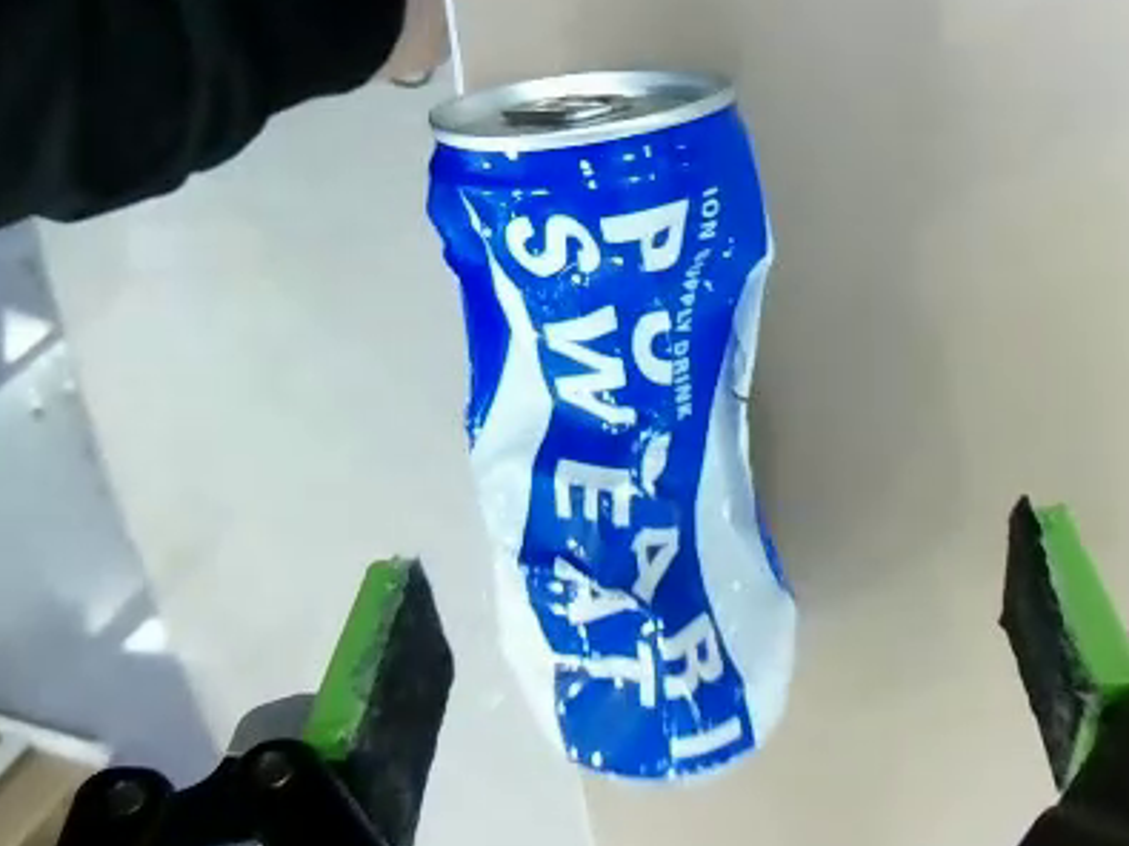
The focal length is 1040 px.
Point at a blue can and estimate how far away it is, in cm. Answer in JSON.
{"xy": [615, 415], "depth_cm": 16.6}
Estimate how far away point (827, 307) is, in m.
0.197
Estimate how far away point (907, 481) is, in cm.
20.6
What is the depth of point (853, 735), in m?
0.229
